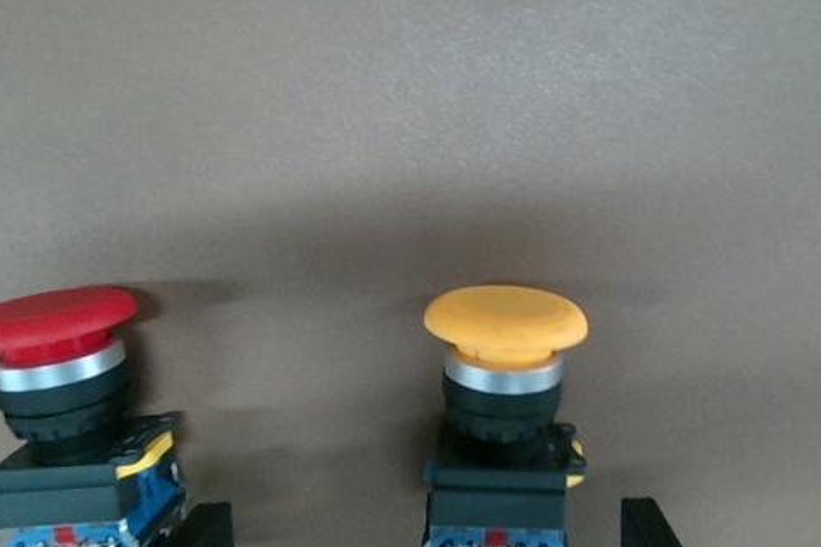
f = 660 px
<question>Seen in this image, does the red-capped button at pixel 63,324 lie right or left of the gripper?</question>
<answer>left</answer>
<question>Lateral alignment with the yellow button at pixel 503,328: which direction should the gripper move?</question>
<answer>right</answer>
